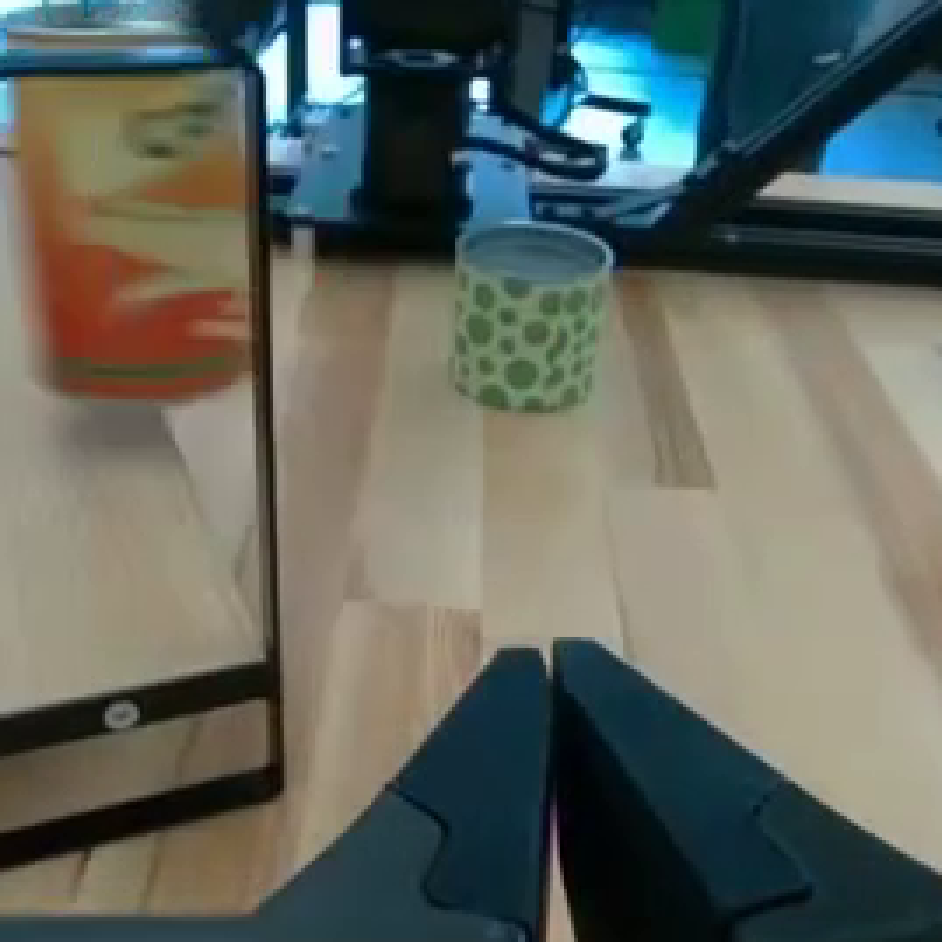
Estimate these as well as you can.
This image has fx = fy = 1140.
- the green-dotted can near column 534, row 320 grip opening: 6.0 cm
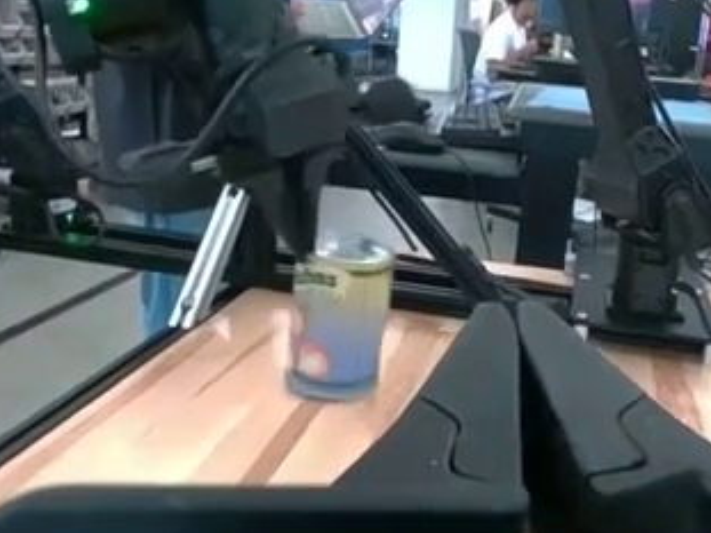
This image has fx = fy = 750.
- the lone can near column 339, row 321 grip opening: 5.9 cm
